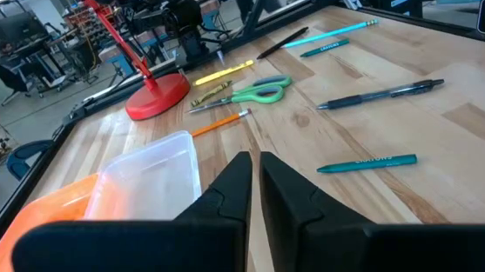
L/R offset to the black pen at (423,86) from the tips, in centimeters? Roughly 21.4 cm right.
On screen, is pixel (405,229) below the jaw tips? Yes.
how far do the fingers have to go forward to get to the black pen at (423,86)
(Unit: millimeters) About 226 mm.
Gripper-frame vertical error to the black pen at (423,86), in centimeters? Move the gripper 2.1 cm down.
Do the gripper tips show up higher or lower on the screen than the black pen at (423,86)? The gripper tips are lower in the picture.
